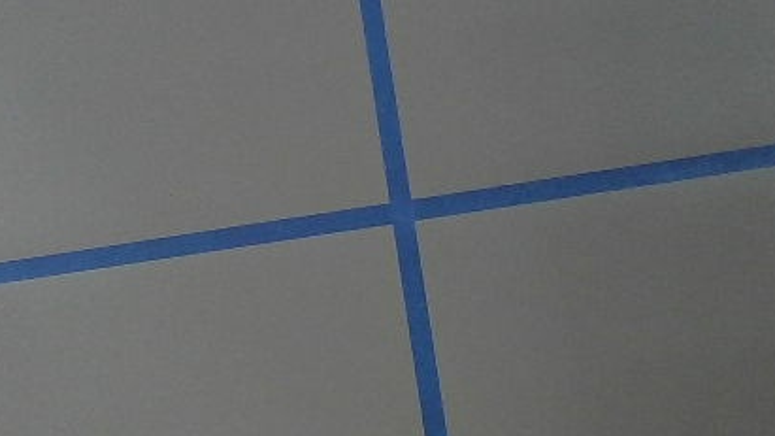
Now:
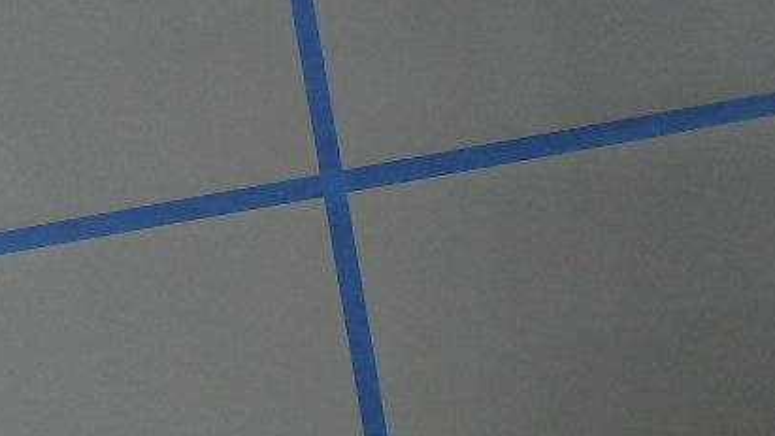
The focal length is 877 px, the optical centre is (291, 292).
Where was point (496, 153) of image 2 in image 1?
[558, 188]
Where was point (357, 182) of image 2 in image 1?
[424, 211]
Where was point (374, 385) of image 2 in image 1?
[437, 405]
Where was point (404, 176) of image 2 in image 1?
[469, 207]
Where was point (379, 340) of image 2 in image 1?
[443, 362]
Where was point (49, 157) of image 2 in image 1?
[133, 180]
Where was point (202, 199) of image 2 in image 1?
[277, 223]
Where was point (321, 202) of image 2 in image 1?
[390, 229]
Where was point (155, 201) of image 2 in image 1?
[232, 224]
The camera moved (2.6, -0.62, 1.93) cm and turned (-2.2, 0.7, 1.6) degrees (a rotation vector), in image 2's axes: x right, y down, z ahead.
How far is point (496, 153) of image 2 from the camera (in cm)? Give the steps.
Same point in image 1: (558, 188)
Lens distortion: small
Without the rotation = (558, 188) rotated by (2.2, -0.7, -1.6) degrees = (544, 147)
Disparity in x = 544 - 496 = 48 px
Pixels from centre = 544 - 291 = 253 px
Depth = (focal length * move right - pixels from centre * move ahead) / disparity = (877 * 2.6 - 253 * 1.93) / 48 = (2280.2 - 488.29) / 48 = 1791.91 / 48 = 37.3 cm
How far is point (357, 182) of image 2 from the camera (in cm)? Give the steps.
Same point in image 1: (424, 211)
Lens distortion: small
Without the rotation = (424, 211) rotated by (2.2, -0.7, -1.6) degrees = (411, 174)
Disparity in x = 411 - 357 = 54 px
Pixels from centre = 411 - 291 = 120 px
Depth = (focal length * move right - pixels from centre * move ahead) / disparity = (877 * 2.6 - 120 * 1.93) / 54 = (2280.2 - 231.6) / 54 = 2048.6 / 54 = 37.9 cm
